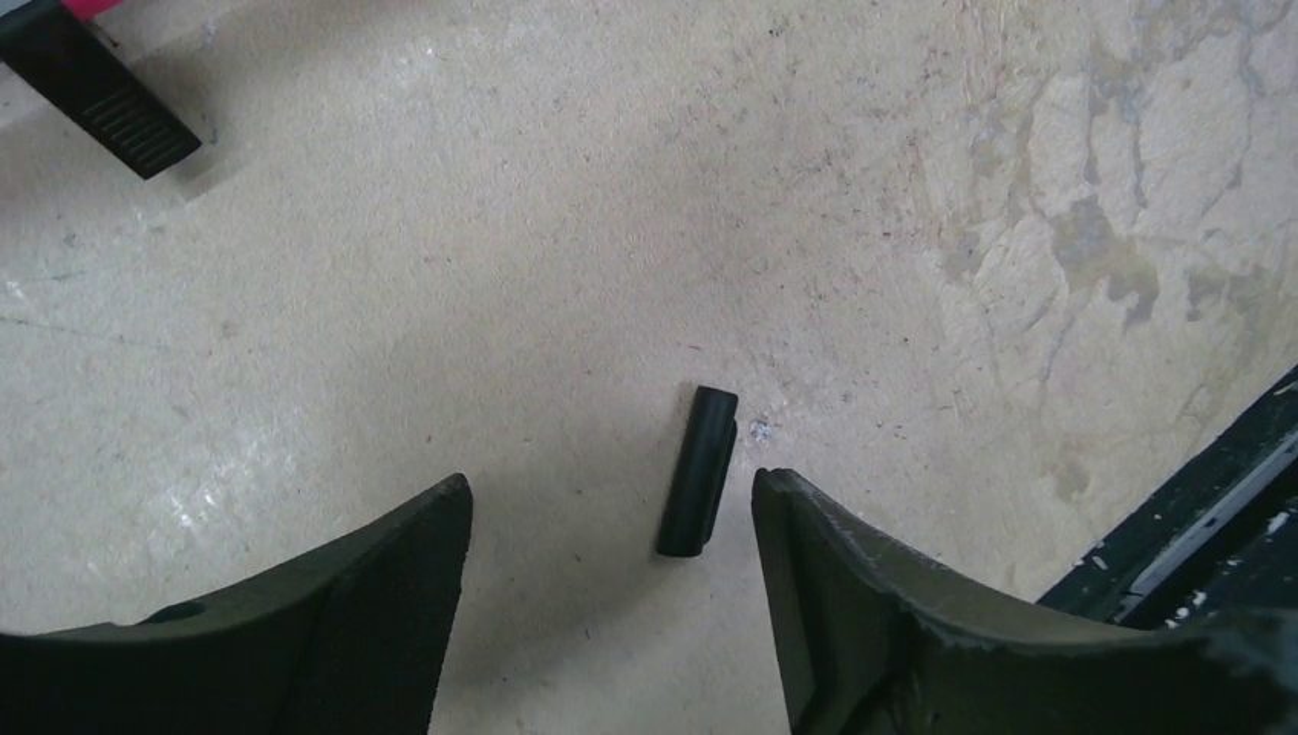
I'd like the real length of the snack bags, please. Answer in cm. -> No snack bags in view
